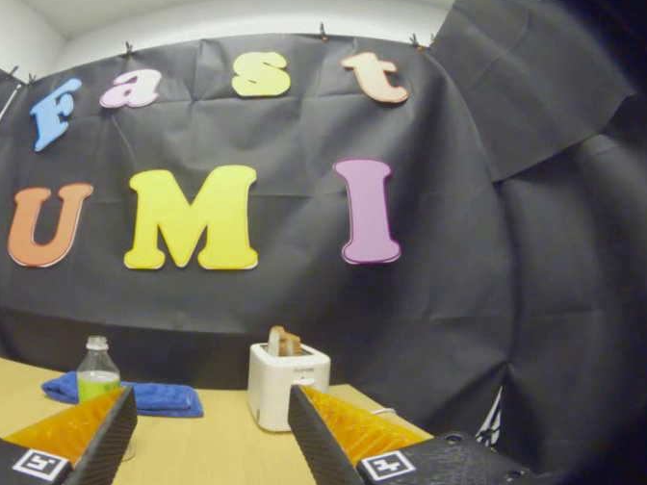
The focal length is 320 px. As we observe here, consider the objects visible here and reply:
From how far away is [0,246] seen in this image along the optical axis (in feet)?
1.939

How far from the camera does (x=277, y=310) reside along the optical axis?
70.5 centimetres

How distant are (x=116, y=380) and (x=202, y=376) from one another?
39.2cm

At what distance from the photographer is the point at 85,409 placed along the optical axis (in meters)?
0.081

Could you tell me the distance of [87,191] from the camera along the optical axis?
72.2cm

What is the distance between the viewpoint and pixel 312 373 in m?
0.472

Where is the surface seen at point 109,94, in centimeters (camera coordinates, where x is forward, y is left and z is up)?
(85.7, 75.9, 68.3)

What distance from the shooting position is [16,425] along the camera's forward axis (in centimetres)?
22.6

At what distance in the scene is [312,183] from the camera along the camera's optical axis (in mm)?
805

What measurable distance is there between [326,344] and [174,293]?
1.314 feet

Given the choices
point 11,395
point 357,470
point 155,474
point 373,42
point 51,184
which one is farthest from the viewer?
point 373,42

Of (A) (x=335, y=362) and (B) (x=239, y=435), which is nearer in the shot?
(B) (x=239, y=435)

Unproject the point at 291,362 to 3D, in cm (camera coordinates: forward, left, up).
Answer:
(48.0, 4.3, -22.5)

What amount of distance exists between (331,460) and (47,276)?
93.8 centimetres

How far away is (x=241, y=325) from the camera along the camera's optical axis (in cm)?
68.1

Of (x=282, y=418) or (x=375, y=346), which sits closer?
(x=282, y=418)

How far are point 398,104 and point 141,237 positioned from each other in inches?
36.99

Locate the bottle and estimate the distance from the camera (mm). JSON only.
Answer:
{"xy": [96, 373], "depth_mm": 278}
